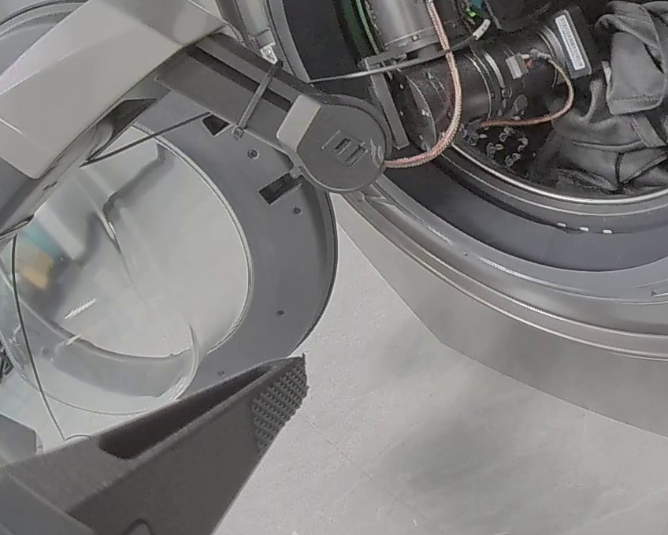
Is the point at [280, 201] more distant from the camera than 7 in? Yes.
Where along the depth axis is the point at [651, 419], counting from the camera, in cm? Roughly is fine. About 36 cm from the camera.
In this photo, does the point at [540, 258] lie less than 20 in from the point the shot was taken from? Yes.
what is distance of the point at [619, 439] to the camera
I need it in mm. It's about 423 mm away.
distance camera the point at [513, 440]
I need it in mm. It's about 523 mm away.
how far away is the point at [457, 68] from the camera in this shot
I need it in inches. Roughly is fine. I'd say 8 in.
